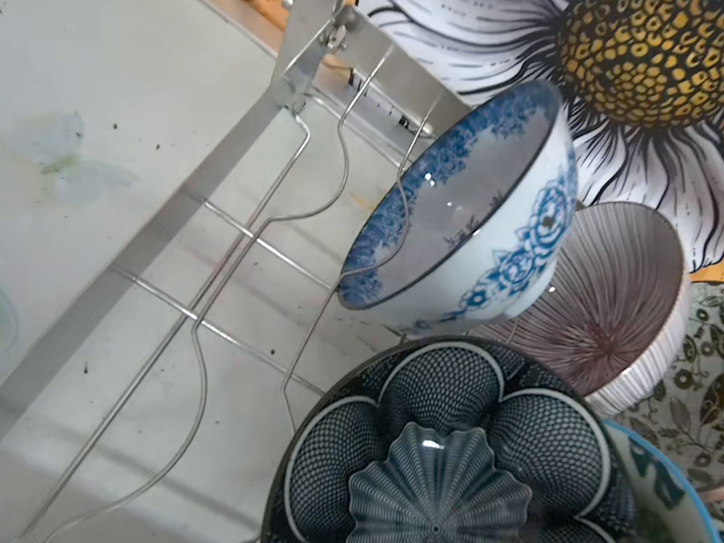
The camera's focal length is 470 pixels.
Question: Which is closest to the camera between the surface at 535,289 and the surface at 50,303?
Answer: The closer one is the surface at 535,289.

Question: Work out how far the surface at 112,313 is from the camera's viewpoint. In mm, please.
Answer: Roughly 217 millimetres from the viewpoint.

Question: Which is farther from the spot the photo was taken from, the surface at 612,379 or the surface at 0,138?
Answer: The surface at 0,138 is more distant.

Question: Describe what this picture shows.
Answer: Several patterned bowls sit beside a metal wire rack on a pale surface, with a large flower print in the top right corner.

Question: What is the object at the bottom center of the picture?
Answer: It is a dark bowl with a scalloped, net-like pattern inside.

Question: What's the distance from my viewpoint to the dark bowl @ 437,438 (mm)?
Answer: Estimated at 169 millimetres.

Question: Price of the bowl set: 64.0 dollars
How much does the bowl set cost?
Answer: 64.0 dollars

